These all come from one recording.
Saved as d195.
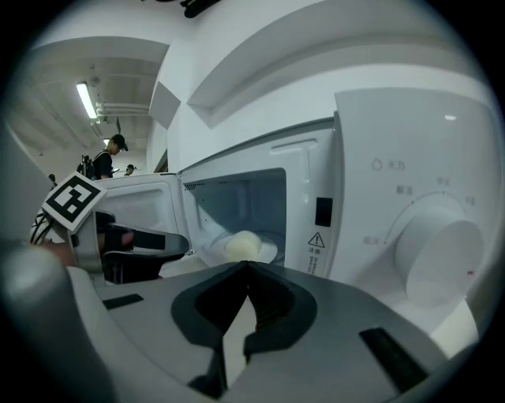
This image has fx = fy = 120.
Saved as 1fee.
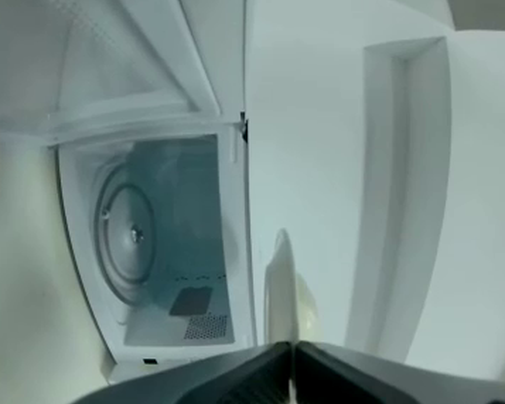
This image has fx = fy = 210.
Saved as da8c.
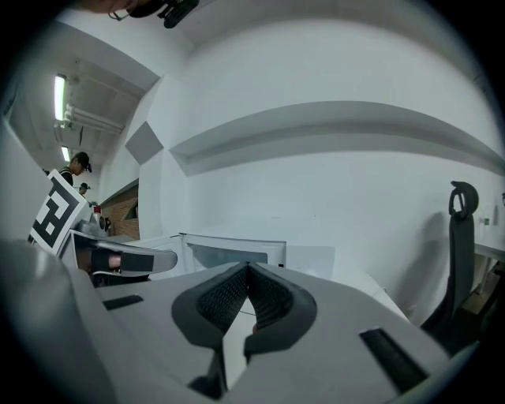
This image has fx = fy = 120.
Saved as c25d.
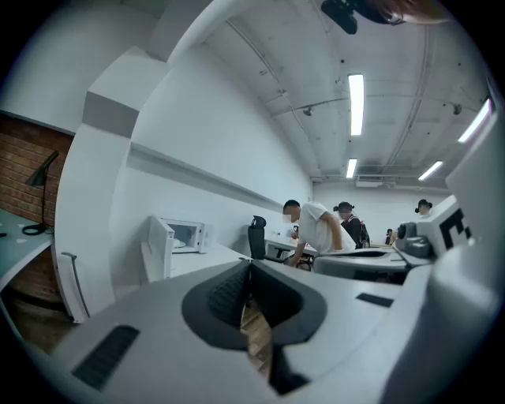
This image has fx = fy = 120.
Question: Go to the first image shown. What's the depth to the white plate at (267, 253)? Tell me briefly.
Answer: Maybe 0.231 meters.

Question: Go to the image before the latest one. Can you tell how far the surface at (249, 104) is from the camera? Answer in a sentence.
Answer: I'd estimate 0.422 meters.

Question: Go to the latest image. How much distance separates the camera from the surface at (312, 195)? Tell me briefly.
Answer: Maybe 4.517 meters.

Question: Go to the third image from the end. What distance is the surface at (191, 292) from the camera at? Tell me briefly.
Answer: Maybe 0.396 meters.

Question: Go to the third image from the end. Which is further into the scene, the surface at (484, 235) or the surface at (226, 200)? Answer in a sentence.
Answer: I'd go with the surface at (484, 235).

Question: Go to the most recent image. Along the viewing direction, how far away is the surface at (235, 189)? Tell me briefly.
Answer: Depth: 1.530 meters.

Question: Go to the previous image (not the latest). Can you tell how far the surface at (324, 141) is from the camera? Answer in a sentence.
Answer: It's 0.460 meters away.

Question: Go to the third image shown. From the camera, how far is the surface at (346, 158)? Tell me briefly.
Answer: Somewhere near 0.426 meters.

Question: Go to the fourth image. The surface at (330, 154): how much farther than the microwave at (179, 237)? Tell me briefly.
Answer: About 1.950 meters.

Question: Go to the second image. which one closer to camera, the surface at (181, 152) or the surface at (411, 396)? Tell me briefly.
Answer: the surface at (411, 396)

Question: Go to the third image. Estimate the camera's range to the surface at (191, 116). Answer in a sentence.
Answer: The surface at (191, 116) sits about 0.546 meters away.

